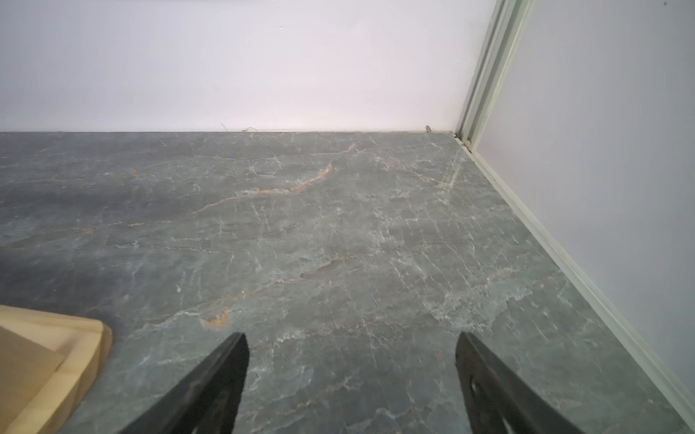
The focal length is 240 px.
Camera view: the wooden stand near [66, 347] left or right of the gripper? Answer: left
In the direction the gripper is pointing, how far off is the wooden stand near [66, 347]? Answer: 39 mm
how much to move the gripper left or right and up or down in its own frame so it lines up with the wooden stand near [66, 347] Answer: 182 mm left, 55 mm down
